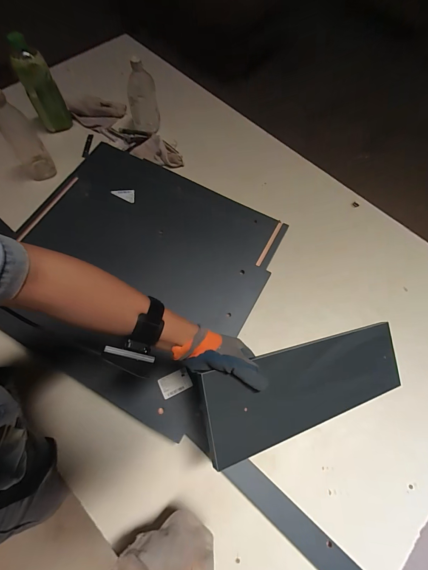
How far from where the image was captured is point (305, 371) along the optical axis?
0.476m

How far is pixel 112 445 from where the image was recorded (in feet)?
1.754

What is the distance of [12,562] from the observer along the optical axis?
99.4 centimetres

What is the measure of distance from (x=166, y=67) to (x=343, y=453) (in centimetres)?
131.6

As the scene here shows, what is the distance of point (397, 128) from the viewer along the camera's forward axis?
1.336 m

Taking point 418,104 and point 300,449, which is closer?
point 300,449

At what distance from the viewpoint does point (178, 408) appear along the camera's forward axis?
0.526 m

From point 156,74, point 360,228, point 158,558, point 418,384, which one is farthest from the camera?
point 156,74

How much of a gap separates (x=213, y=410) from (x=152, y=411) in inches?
6.67

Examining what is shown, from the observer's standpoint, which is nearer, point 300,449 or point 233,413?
point 233,413

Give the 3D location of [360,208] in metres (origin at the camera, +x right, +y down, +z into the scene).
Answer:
(0.429, -0.220, 0.825)

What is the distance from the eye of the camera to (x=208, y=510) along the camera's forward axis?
0.494 metres

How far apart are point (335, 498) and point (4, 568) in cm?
128.8

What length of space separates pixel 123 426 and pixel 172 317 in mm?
326

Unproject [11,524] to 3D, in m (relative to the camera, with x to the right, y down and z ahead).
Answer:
(-0.311, 0.369, 0.408)

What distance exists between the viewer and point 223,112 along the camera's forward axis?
102.7cm

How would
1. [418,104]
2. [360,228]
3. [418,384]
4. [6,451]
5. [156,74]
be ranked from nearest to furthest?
[6,451] < [418,384] < [360,228] < [156,74] < [418,104]

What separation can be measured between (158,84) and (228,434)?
1.159 meters

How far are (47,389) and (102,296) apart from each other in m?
0.386

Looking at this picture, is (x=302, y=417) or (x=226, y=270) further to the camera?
(x=226, y=270)

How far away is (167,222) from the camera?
0.698 meters

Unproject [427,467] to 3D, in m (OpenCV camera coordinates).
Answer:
(0.433, 0.372, 0.539)

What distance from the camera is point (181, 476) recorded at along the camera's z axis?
0.518 meters
